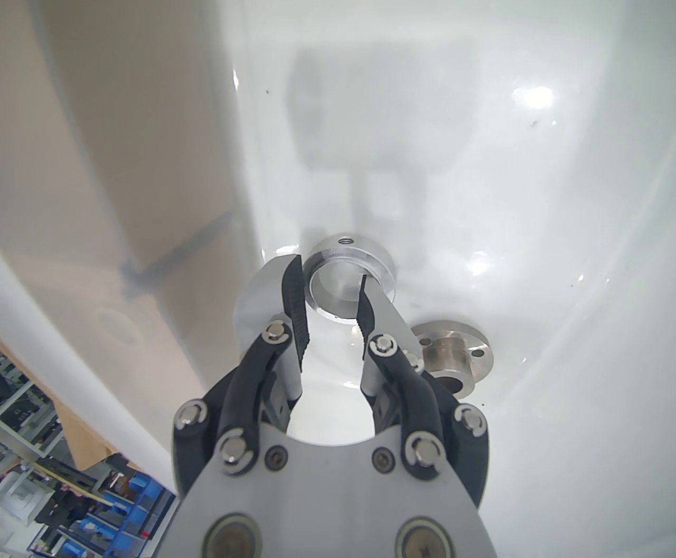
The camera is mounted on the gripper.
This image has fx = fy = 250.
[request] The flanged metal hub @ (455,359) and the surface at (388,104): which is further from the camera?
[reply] Of the flanged metal hub @ (455,359) and the surface at (388,104), the one with the larger depth is the flanged metal hub @ (455,359).
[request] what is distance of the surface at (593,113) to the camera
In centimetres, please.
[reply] The depth of the surface at (593,113) is 7.9cm.
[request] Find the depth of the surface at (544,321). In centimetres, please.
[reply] In camera coordinates, the surface at (544,321) has a depth of 12.9cm.
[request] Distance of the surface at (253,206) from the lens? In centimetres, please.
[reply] The surface at (253,206) has a depth from the camera of 12.6cm.
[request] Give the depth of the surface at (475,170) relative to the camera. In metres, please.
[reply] The distance between the lens and the surface at (475,170) is 0.099m.
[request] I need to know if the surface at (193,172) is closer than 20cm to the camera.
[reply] yes
